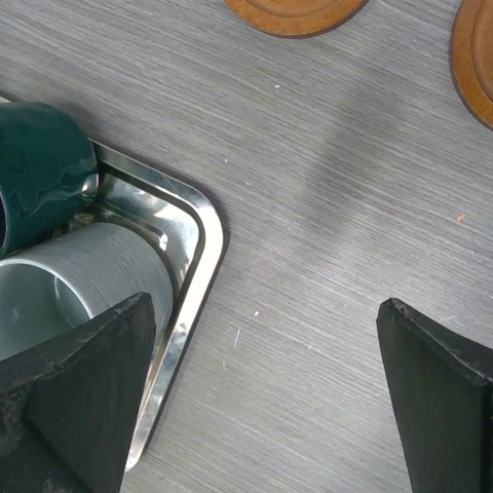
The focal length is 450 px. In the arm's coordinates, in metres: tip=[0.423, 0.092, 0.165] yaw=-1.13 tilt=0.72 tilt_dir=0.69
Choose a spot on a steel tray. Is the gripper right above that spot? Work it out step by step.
Steel tray: at (147, 200)
Spot straight below the gripper: (315, 238)
Offset right in the picture ≈ -0.120 m
Offset up in the picture ≈ 0.023 m
Picture right, in the arm's axes = (cos(yaw), sin(yaw)) = (cos(-1.13), sin(-1.13)) = (0.427, -0.904)
Picture up, in the arm's axes = (-sin(yaw), cos(yaw)) = (0.904, 0.427)
Move = offset right * picture right + offset up * picture up = -0.120 * (0.427, -0.904) + 0.023 * (0.904, 0.427) = (-0.030, 0.118) m
New position = tip + move = (0.423, 0.092) + (-0.030, 0.118) = (0.393, 0.210) m
Distance to move = sqrt((-0.030)^2 + 0.118^2) = 0.122 m
Lined up (within 0.02 m)? 0.122 >= 0.02, so no
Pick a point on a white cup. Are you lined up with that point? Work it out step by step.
White cup: at (21, 302)
Spot straight below the gripper: (315, 238)
Offset right in the picture ≈ -0.190 m
Offset up in the picture ≈ -0.041 m
Picture right, in the arm's axes = (cos(yaw), sin(yaw)) = (cos(-1.13), sin(-1.13)) = (0.427, -0.904)
Picture up, in the arm's axes = (-sin(yaw), cos(yaw)) = (0.904, 0.427)
Move = offset right * picture right + offset up * picture up = -0.190 * (0.427, -0.904) + (-0.041) * (0.904, 0.427) = (-0.118, 0.154) m
New position = tip + move = (0.423, 0.092) + (-0.118, 0.154) = (0.305, 0.246) m
Distance to move = sqrt((-0.118)^2 + 0.154^2) = 0.194 m
Lined up (within 0.02 m)? 0.194 >= 0.02, so no
